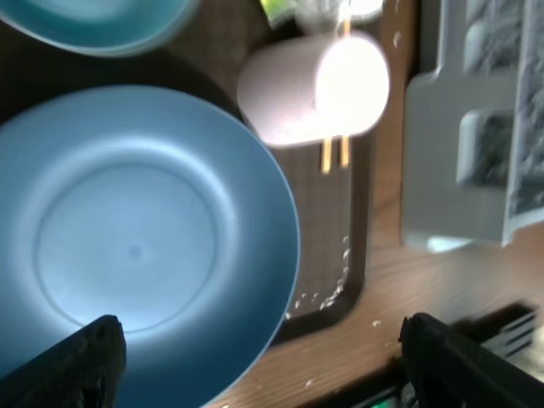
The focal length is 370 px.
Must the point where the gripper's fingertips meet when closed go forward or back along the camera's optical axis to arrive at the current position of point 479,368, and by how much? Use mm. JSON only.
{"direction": "back", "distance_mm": 29}

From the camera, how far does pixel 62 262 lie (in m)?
0.222

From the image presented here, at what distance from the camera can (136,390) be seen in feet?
0.752

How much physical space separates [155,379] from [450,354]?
21.4cm

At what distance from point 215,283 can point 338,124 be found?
0.147 metres

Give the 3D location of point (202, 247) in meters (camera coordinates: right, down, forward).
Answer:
(-0.051, 0.032, 0.269)

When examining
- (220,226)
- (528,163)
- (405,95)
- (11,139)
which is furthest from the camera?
(528,163)

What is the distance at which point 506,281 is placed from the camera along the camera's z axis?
1.714 ft

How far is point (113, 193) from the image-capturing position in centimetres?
23.3

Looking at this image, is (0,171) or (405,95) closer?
(0,171)

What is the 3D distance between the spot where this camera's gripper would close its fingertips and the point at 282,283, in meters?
0.168

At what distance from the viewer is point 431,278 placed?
430 millimetres

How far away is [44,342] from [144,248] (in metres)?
0.080

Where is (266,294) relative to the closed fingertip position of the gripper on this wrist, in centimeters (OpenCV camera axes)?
(0.0, 3.1, 16.9)

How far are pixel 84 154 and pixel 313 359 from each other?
0.886ft

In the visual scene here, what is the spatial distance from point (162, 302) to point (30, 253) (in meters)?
0.090

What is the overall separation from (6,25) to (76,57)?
0.036 meters

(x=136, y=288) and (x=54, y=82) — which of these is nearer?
(x=54, y=82)

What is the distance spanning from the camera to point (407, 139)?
0.368 meters

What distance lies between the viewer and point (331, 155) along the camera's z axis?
322 millimetres

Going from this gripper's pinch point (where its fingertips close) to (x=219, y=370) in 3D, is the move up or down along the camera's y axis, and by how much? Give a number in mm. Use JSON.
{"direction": "down", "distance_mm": 75}

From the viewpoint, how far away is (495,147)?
0.308m

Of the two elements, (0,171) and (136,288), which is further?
(136,288)

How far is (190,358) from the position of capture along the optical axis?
0.247 m

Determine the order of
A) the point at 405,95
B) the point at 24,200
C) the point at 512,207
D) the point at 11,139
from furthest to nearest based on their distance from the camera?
the point at 405,95 → the point at 512,207 → the point at 24,200 → the point at 11,139

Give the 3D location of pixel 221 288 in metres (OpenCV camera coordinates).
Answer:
(-0.038, 0.064, 0.277)

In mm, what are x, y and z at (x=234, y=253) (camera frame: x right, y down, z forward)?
(-29, 38, 280)
